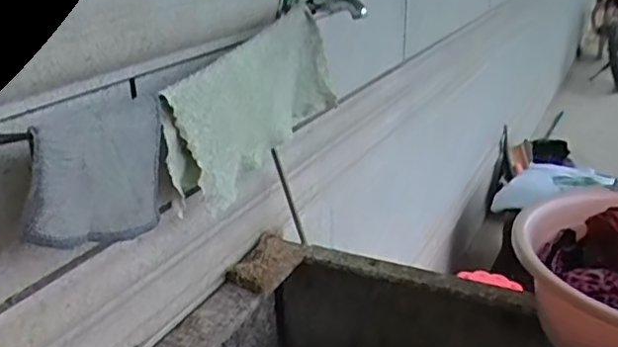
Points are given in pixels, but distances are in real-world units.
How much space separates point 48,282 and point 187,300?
201mm

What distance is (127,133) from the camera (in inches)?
20.27

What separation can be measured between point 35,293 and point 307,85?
1.279 ft

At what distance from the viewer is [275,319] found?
0.916 meters

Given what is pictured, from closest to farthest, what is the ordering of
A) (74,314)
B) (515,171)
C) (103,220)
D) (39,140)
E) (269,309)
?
(39,140)
(103,220)
(74,314)
(269,309)
(515,171)

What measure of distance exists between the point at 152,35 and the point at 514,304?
52.0 centimetres

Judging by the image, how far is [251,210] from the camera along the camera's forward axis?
0.829 metres

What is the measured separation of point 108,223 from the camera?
1.699 ft

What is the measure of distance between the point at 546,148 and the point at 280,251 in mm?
1785

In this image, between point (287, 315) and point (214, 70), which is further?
point (287, 315)

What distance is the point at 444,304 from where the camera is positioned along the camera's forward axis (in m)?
0.775

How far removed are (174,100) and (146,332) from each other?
0.879 ft

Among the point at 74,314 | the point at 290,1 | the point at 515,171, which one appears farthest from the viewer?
the point at 515,171

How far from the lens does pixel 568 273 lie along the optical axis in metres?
0.644

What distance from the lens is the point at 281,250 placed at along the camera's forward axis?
2.635 feet

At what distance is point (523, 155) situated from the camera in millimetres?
2206

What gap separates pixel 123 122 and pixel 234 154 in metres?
0.172

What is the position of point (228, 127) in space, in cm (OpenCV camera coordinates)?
(-8.3, -4.8, 64.2)

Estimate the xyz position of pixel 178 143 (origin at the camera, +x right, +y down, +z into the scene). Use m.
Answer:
(-0.123, -0.028, 0.586)

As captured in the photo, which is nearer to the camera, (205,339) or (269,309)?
(205,339)

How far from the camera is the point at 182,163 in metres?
0.595

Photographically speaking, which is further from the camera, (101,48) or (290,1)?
(290,1)

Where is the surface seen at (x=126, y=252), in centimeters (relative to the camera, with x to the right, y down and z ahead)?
(-18.1, 7.8, 61.6)
